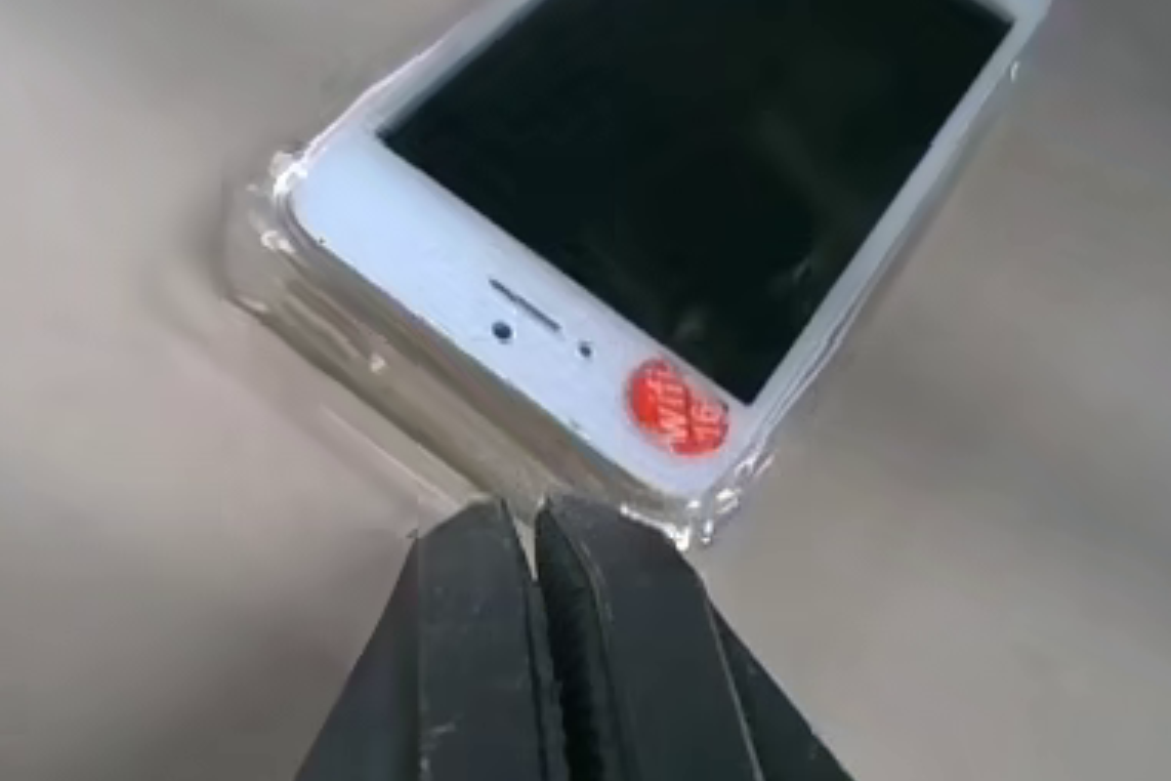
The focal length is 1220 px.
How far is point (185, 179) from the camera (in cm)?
12.7
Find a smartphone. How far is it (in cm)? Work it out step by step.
Pixel: (625, 204)
Edges: (465, 20), (869, 291)
Size in the image = √((869 − 465)² + (291 − 20)²) = 486 px
True size ≈ 5.5 cm
Depth = focal length × true size / size in the image = 1220 × 5.5 / 486 = 13.8 cm
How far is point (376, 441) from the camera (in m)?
0.12
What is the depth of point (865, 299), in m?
0.13
